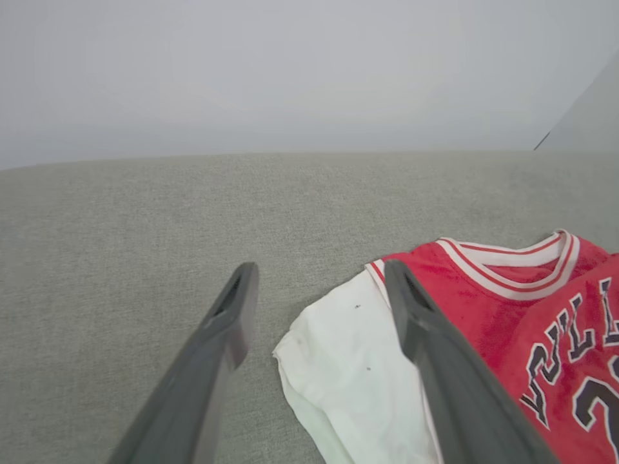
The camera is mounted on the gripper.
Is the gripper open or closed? The gripper is open, with a gap between its two fingers.
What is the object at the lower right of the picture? It is a red and white shirt with dark lettering on it.
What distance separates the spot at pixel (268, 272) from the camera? Seen from the camera, the spot at pixel (268, 272) lies at a depth of 27.6 centimetres.
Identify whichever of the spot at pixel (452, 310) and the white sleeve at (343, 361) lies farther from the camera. Checking the spot at pixel (452, 310) against the white sleeve at (343, 361), the farther from the camera turns out to be the spot at pixel (452, 310).
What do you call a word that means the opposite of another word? An antonym
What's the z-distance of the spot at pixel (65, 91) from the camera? The spot at pixel (65, 91) has a depth from the camera of 38.8 centimetres.
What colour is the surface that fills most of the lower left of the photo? Grey
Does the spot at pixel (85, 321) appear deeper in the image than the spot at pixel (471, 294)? No
